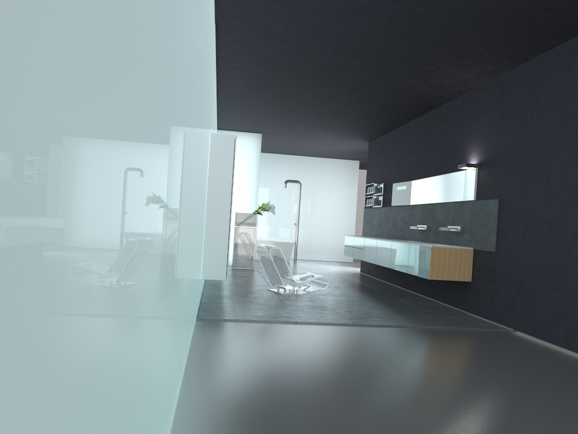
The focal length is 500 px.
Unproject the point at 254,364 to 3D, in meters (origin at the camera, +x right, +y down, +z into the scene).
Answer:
(-0.31, 1.25, 4.58)

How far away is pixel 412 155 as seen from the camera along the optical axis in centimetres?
1115

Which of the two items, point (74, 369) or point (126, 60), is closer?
point (74, 369)

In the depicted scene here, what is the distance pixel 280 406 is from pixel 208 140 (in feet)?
13.2

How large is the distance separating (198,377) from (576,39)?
587cm

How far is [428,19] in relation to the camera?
590 centimetres

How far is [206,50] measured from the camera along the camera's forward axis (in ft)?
15.1

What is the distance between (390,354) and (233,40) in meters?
4.69

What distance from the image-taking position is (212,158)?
7568 mm

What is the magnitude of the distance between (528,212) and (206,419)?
17.8 ft

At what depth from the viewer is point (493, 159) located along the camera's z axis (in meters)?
7.82

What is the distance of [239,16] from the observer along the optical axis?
242 inches

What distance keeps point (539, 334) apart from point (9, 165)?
7.06 m

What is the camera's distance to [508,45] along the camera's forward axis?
653cm

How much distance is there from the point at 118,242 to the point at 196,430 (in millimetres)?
2369

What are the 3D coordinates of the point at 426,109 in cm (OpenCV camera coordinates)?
(281, -241, 1024)

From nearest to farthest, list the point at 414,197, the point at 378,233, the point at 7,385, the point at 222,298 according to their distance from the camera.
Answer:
the point at 7,385, the point at 222,298, the point at 414,197, the point at 378,233

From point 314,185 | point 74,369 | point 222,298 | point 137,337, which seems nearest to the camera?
point 74,369

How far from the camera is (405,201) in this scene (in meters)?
11.2

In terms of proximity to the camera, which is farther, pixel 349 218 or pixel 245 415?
pixel 349 218

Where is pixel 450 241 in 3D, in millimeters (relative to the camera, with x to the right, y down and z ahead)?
(2913, 246, 9015)

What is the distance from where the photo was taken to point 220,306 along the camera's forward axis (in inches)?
290

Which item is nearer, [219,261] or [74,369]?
[74,369]
